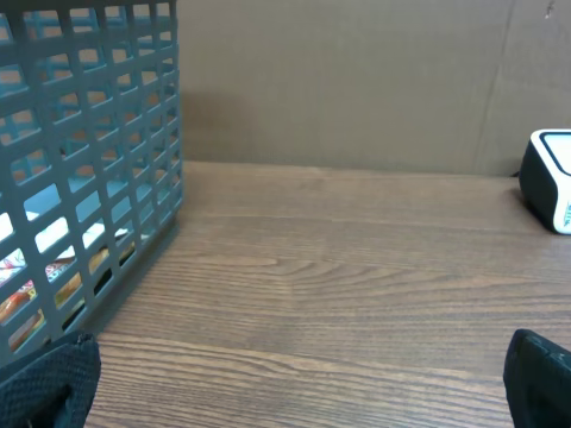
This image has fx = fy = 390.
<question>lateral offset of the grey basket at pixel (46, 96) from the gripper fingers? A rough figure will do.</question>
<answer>Left by 5 in</answer>
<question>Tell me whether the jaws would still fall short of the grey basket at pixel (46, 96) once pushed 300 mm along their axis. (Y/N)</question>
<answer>N</answer>
